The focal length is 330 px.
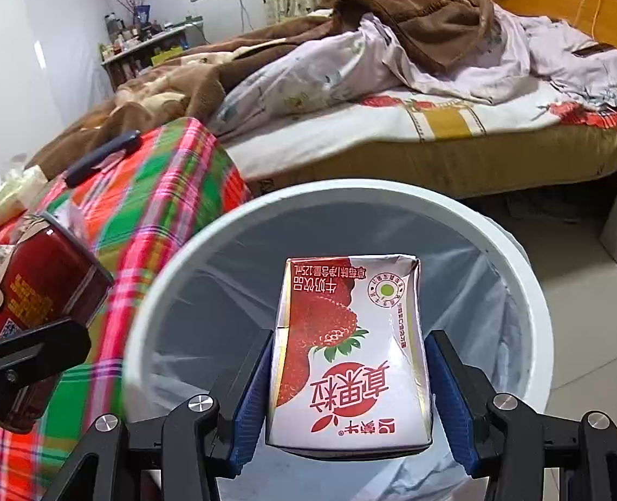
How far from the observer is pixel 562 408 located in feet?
1.549

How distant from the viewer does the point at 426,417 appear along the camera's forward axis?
8.1 centimetres

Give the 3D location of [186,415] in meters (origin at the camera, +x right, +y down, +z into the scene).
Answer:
(-0.031, 0.040, 0.071)

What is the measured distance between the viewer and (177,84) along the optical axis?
2.578ft

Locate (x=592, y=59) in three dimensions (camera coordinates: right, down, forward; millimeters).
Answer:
(777, -557, 562)

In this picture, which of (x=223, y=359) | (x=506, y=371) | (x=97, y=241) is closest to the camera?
(x=506, y=371)

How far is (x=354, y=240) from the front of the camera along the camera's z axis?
256 mm

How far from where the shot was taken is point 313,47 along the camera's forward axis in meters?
0.626

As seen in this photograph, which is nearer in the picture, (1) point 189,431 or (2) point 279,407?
(1) point 189,431

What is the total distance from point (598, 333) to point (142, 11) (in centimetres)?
321.0

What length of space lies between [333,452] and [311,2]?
2.713 metres

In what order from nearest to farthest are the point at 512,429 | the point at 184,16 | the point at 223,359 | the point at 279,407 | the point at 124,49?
the point at 512,429, the point at 279,407, the point at 223,359, the point at 124,49, the point at 184,16

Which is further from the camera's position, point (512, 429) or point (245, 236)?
point (245, 236)

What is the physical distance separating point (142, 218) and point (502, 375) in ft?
1.036

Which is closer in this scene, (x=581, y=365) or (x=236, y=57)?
(x=581, y=365)

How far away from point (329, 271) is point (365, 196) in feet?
0.434

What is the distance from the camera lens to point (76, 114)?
1592mm

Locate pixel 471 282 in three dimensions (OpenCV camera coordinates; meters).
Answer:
(0.104, 0.021, 0.196)

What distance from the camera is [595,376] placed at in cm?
48.6

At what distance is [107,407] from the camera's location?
0.510 feet

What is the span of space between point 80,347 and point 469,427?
0.433 ft

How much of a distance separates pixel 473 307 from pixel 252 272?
0.543 ft

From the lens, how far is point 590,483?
3.6cm
